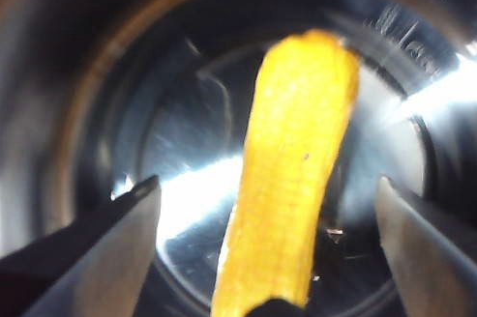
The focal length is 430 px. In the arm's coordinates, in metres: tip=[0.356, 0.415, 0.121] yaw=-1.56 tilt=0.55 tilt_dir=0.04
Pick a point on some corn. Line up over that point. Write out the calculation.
Corn: pixel (290, 180)
Going straight down, the gripper lands at: (270, 185)
Gap right in the image ≈ 0.008 m
Gap up in the image ≈ 0.002 m
Image right, in the arm's axes = (cos(yaw), sin(yaw)) = (cos(-1.56), sin(-1.56)) = (0.011, -1.000)
Image up, in the arm's axes = (-sin(yaw), cos(yaw)) = (1.000, 0.011)
Move = gap right × image right + gap up × image up = 0.008 × (0.011, -1.000) + 0.002 × (1.000, 0.011) = (0.002, -0.008) m
New position = tip + move = (0.356, 0.415) + (0.002, -0.008) = (0.358, 0.407) m
Distance to move = √(0.002² + (-0.008)²) = 0.008 m
Already lined up (within 0.02 m)? 0.008 < 0.02, so yes
